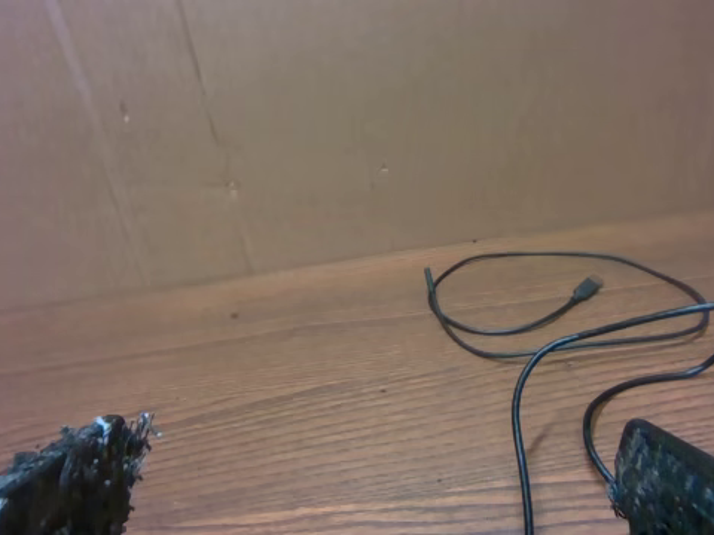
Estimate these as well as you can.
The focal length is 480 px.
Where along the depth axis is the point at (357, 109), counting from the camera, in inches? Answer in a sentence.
Along the camera's viewing axis, the point at (357, 109) is 22.1 inches out.
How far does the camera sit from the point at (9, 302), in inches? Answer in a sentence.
The point at (9, 302) lies at roughly 27.0 inches from the camera.
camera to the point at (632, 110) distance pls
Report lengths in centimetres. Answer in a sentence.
The estimated depth of the point at (632, 110) from the camera is 54.6 centimetres.
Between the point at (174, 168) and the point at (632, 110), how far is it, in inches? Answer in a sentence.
The actual distance between the point at (632, 110) and the point at (174, 168) is close to 21.7 inches.
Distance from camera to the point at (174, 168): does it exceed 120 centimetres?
No.
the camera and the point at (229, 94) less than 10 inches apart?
No.
